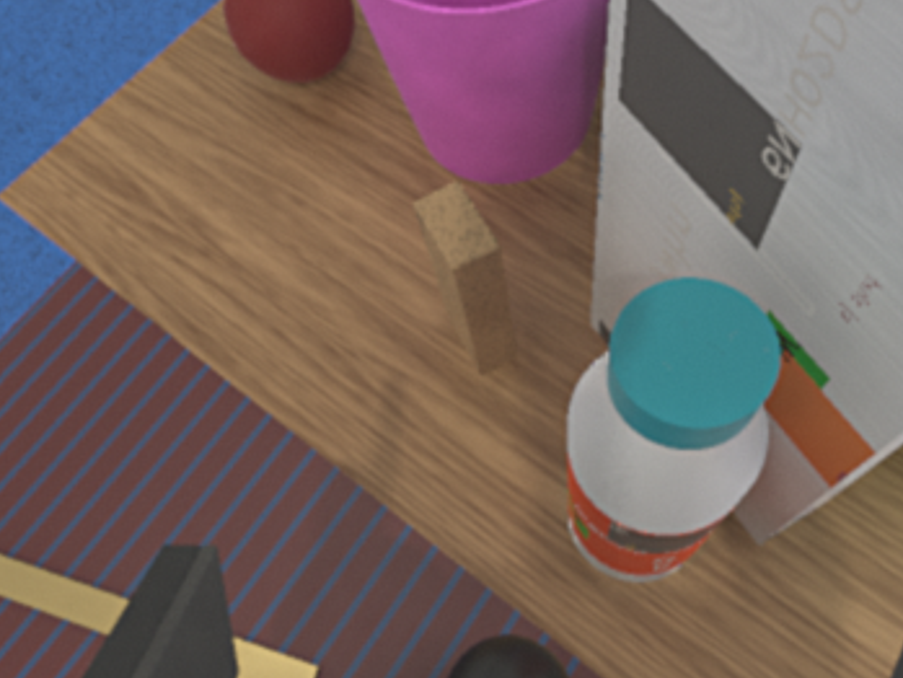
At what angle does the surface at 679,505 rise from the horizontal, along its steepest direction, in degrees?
70°

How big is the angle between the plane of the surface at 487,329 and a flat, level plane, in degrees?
90°

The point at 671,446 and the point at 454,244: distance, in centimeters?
10.1 centimeters

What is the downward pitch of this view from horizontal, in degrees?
63°

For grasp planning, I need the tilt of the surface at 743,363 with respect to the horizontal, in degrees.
0°

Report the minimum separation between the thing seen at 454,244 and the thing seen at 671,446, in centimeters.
5.0 centimeters

